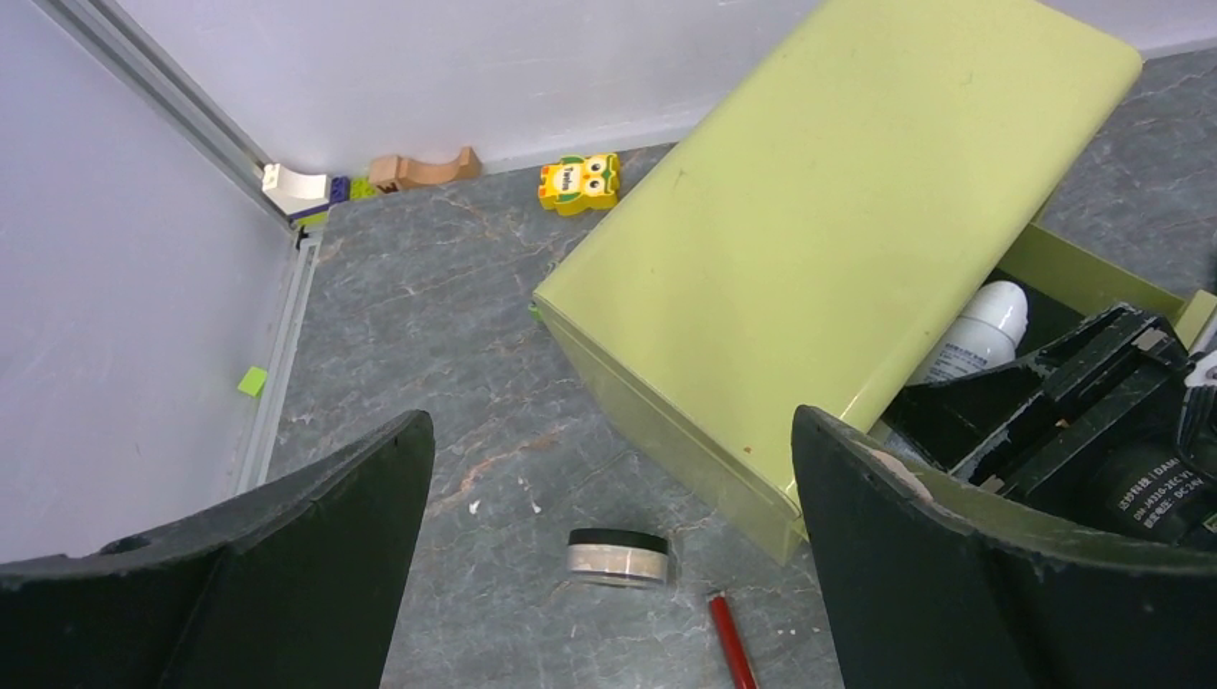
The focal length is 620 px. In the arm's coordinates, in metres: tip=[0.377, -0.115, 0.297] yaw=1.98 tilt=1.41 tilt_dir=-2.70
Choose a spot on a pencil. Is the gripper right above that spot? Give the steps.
Pencil: at (721, 610)
Going straight down, the gripper lands at: (707, 595)
Offset right in the picture ≈ 0.007 m
Offset up in the picture ≈ -0.011 m
Picture right, in the arm's axes = (cos(yaw), sin(yaw)) = (cos(1.98), sin(1.98)) = (-0.398, 0.917)
Picture up, in the arm's axes = (-sin(yaw), cos(yaw)) = (-0.917, -0.398)
Move = offset right × picture right + offset up × picture up = 0.007 × (-0.398, 0.917) + (-0.011) × (-0.917, -0.398) = (0.007, 0.011) m
New position = tip + move = (0.377, -0.115) + (0.007, 0.011) = (0.384, -0.104) m
Distance to move = √(0.007² + 0.011²) = 0.013 m
Lined up (within 0.02 m)? 0.013 < 0.02, so yes
